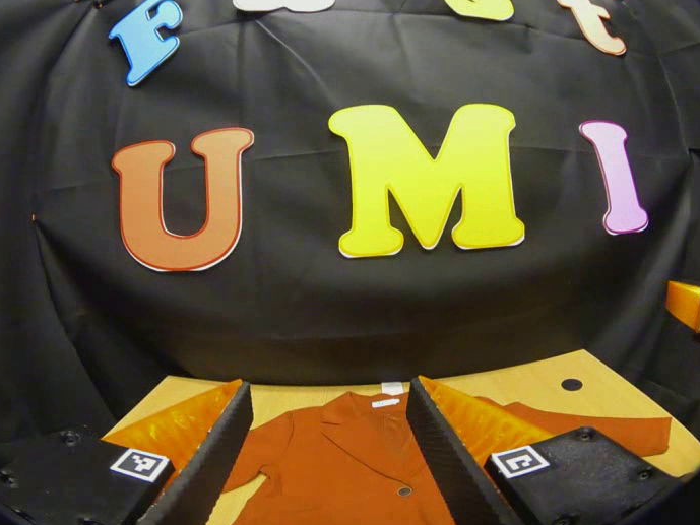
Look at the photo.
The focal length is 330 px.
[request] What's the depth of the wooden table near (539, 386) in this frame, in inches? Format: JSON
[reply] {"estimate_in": 21.6}
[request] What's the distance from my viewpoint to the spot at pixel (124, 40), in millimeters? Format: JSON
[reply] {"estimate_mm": 470}
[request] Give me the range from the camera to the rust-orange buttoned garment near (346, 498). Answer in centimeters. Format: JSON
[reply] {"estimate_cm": 34.4}
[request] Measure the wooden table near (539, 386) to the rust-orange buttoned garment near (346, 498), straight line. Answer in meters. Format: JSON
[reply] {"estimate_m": 0.455}
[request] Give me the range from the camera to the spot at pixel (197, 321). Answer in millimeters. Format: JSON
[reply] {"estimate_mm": 583}
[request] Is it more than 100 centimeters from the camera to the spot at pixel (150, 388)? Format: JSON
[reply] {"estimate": false}
